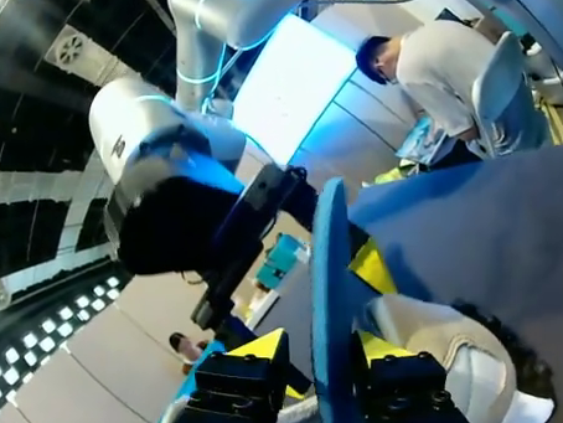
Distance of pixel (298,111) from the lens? 183.0 cm
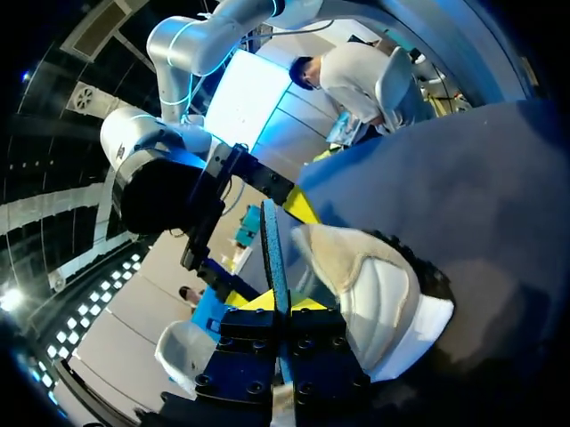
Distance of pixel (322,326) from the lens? 7.1 cm
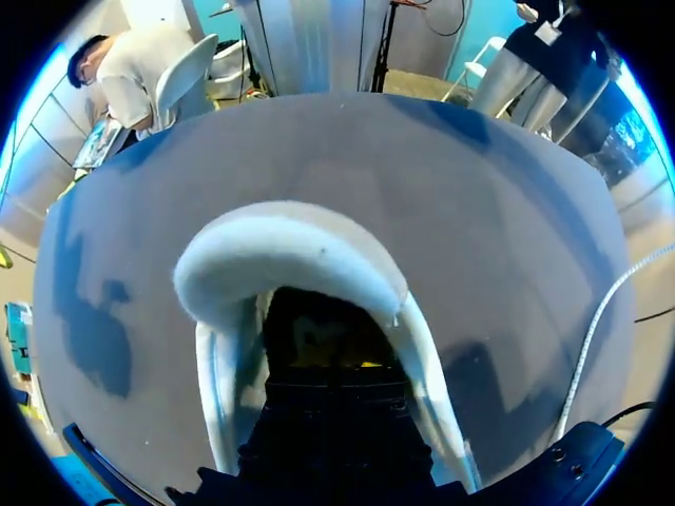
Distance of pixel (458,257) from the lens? 15.7 cm
